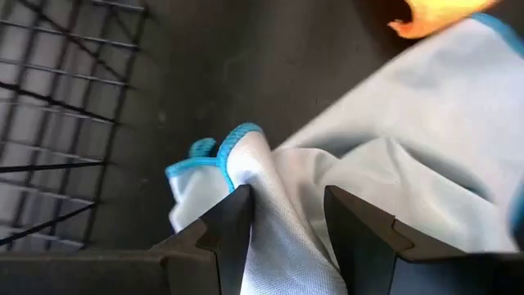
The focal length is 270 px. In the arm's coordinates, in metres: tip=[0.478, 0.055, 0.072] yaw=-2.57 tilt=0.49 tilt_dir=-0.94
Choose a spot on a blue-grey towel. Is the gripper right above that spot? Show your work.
Blue-grey towel: pixel (286, 214)
Going straight down, the gripper lands at: (288, 196)
Gap right in the picture ≈ -0.001 m
Gap up in the picture ≈ -0.007 m
Picture right, in the arm's axes = (cos(yaw), sin(yaw)) = (cos(-2.57), sin(-2.57)) = (-0.841, -0.541)
Picture up, in the arm's axes = (-sin(yaw), cos(yaw)) = (0.541, -0.841)
Move = gap right × picture right + gap up × picture up = -0.001 × (-0.841, -0.541) + (-0.007) × (0.541, -0.841) = (-0.003, 0.006) m
Goal = tip + move = (0.478, 0.055) + (-0.003, 0.006) = (0.475, 0.061) m
Length of the move = √((-0.003)² + 0.006²) = 0.007 m
Lined up (within 0.02 m)? 0.007 < 0.02, so yes
